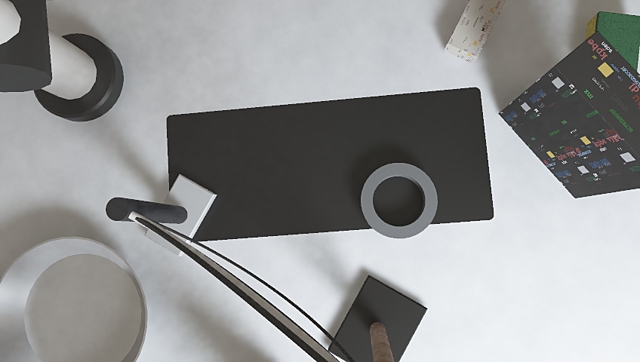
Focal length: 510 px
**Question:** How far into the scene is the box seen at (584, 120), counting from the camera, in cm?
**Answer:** 56.8

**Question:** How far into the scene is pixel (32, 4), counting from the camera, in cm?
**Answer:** 61.7

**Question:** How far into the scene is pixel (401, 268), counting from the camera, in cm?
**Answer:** 74.9

